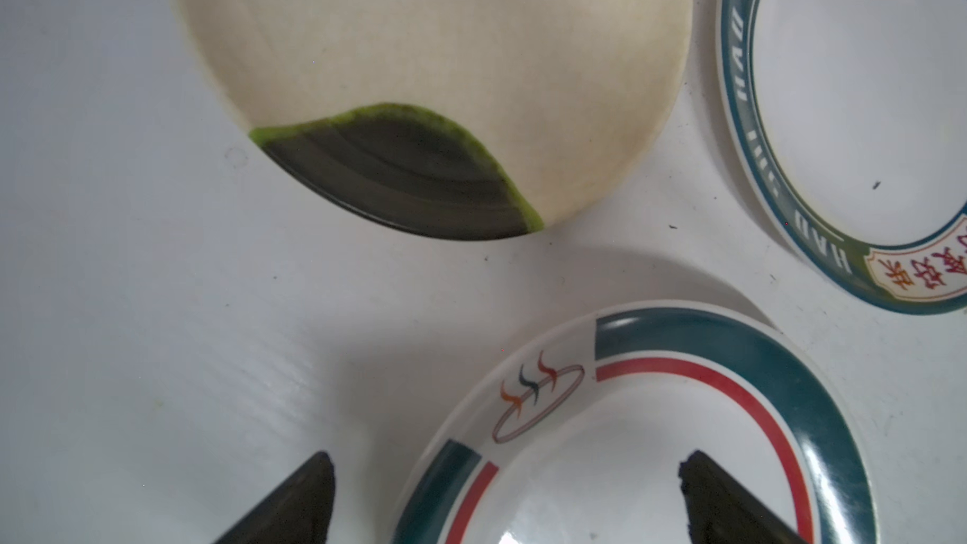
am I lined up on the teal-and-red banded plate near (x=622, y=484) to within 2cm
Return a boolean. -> false
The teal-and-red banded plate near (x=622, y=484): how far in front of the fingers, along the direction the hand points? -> 2.1cm
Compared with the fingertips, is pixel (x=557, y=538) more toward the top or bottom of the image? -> bottom
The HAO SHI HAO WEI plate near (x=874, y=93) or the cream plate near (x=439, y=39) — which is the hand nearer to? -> the cream plate
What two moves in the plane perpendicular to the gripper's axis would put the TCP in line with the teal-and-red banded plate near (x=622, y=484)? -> right 4.3cm; down 3.8cm
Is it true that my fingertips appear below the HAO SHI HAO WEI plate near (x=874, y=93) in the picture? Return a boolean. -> true
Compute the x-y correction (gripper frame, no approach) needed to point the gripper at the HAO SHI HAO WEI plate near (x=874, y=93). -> right 15.8cm; up 8.1cm
